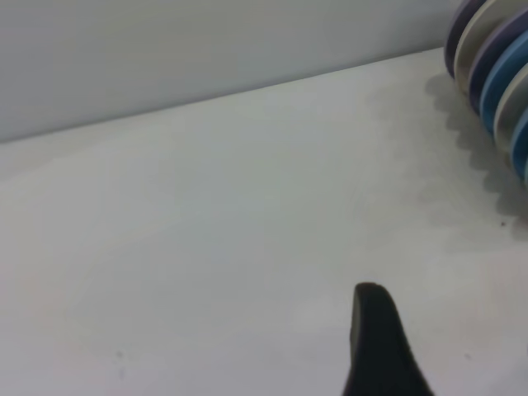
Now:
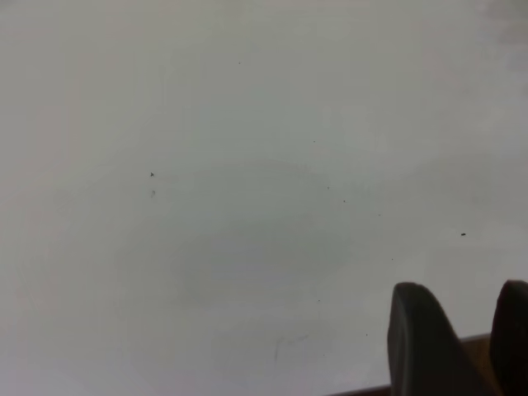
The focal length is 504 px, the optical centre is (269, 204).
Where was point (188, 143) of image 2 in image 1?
[148, 319]
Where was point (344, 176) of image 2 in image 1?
[291, 343]
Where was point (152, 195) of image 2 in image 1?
[116, 377]
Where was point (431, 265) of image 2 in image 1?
out of view
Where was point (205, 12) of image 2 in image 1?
[160, 189]
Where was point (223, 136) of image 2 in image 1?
[181, 310]
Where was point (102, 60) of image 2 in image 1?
[67, 242]
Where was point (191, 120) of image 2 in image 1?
[151, 295]
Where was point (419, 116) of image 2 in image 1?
[352, 278]
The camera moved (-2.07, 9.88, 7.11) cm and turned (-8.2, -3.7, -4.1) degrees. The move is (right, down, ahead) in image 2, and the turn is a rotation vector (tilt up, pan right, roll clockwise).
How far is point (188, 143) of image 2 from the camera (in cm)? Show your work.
In image 1: (148, 319)
Lens distortion: small
Without the rotation = (148, 319) rotated by (8.2, 3.7, 4.1) degrees = (179, 237)
Parallax in y = 237 - 143 = 94 px
Pixels from centre = 237 - 204 = 33 px
Depth = (focal length · move down - pixels from centre · move ahead) / parallax = (504 · 9.88 - 33 · 7.11) / 94 = (4979.52 - 234.63) / 94 = 4744.89 / 94 = 50.5 cm
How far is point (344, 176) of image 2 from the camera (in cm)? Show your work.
In image 1: (291, 343)
Lens distortion: small
Without the rotation = (291, 343) rotated by (8.2, 3.7, 4.1) degrees = (315, 271)
Parallax in y = 271 - 176 = 95 px
Pixels from centre = 271 - 204 = 67 px
Depth = (focal length · move down - pixels from centre · move ahead) / parallax = (504 · 9.88 - 67 · 7.11) / 95 = (4979.52 - 476.37) / 95 = 4503.15 / 95 = 47.4 cm
